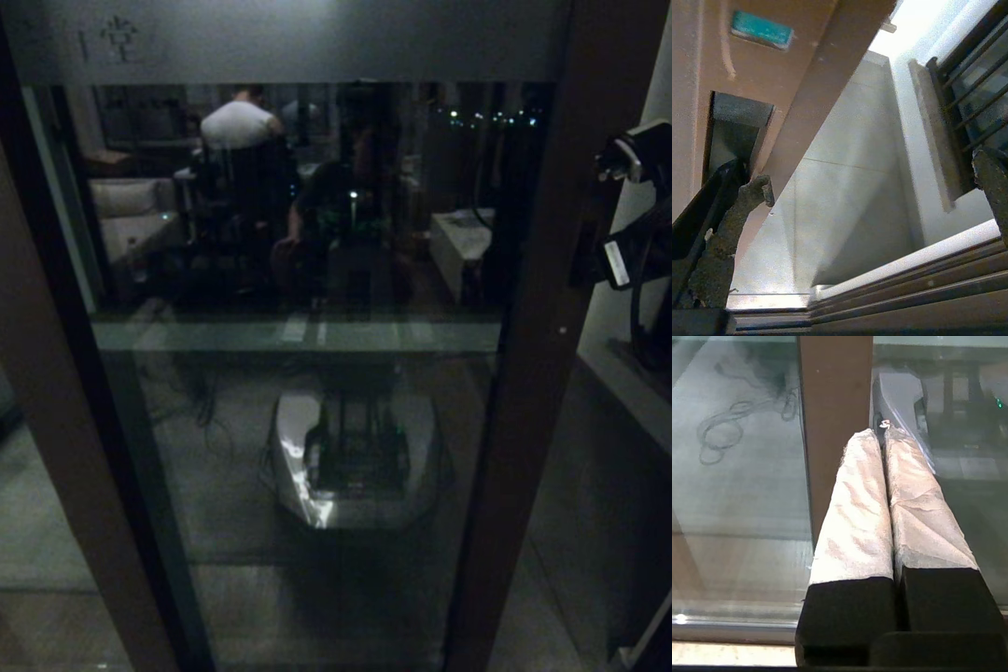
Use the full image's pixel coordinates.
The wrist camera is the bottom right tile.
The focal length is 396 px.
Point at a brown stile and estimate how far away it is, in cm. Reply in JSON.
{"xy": [835, 379], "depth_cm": 47.5}
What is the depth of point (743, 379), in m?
0.522
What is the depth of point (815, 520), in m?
0.674
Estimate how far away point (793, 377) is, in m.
0.514
